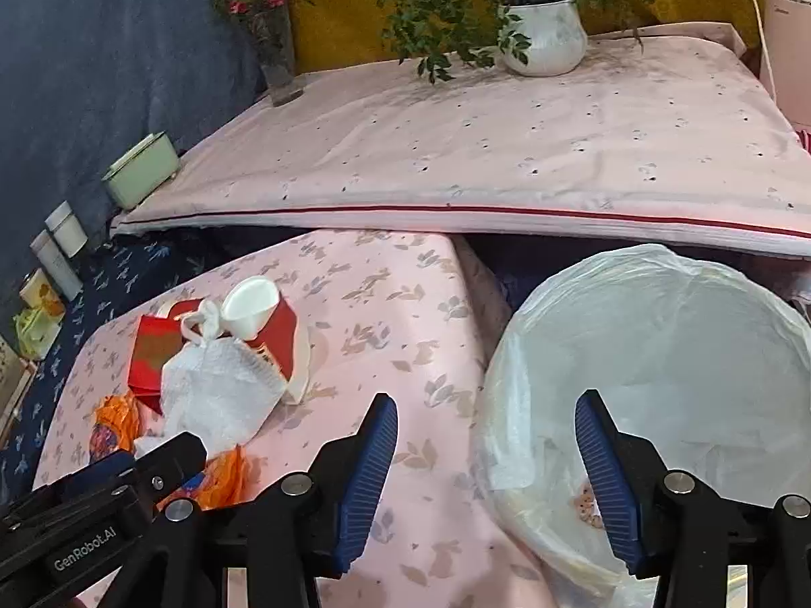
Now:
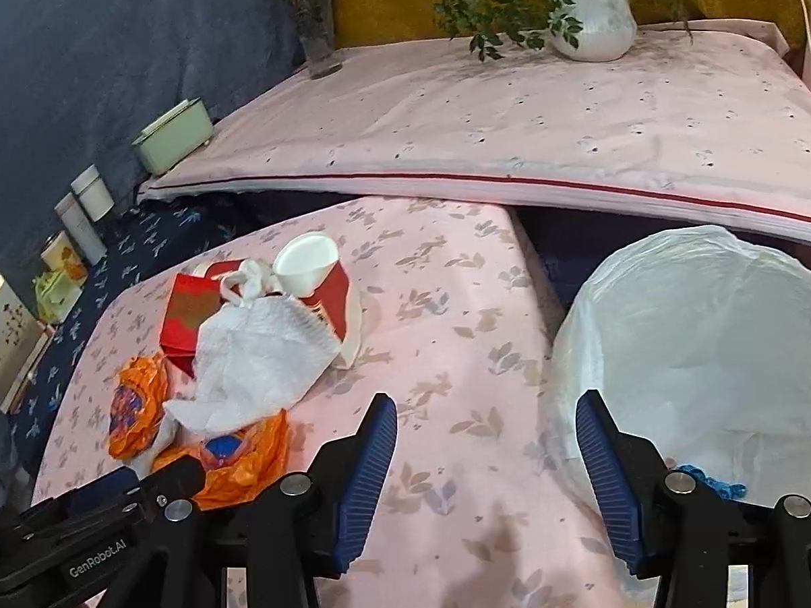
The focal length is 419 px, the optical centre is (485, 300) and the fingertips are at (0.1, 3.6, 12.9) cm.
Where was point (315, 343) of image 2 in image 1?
[264, 382]
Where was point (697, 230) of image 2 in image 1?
[635, 250]
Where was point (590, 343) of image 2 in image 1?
[517, 376]
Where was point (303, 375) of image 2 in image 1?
[255, 412]
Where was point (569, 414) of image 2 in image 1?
[495, 446]
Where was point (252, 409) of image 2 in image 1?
[212, 444]
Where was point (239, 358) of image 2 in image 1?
[198, 397]
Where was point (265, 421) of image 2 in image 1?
[224, 456]
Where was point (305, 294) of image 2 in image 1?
[250, 337]
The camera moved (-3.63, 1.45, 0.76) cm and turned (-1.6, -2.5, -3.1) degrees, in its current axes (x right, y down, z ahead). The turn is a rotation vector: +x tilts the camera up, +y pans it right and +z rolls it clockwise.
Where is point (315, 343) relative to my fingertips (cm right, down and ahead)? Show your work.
Match in image 1: (264, 382)
Lens distortion: too large to triangulate
Depth by eye: about 28.2 cm
Right of the camera: about -12.2 cm
Down from the camera: about 3.1 cm
From the fingertips = (right, down, depth) - fingertips = (-12.2, 3.1, 28.2) - (0.1, 3.6, 12.9) = (-12.3, -0.5, 15.3) cm
Between the fingers? no
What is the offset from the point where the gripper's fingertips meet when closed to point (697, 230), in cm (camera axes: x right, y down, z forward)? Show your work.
Match in image 1: (635, 250)
Lens distortion: too large to triangulate
Depth by eye: about 30.2 cm
Right of the camera: about 17.0 cm
Down from the camera: about -5.6 cm
From the fingertips = (right, down, depth) - fingertips = (17.0, -5.6, 30.2) - (0.1, 3.6, 12.9) = (16.9, -9.2, 17.3) cm
Between the fingers? no
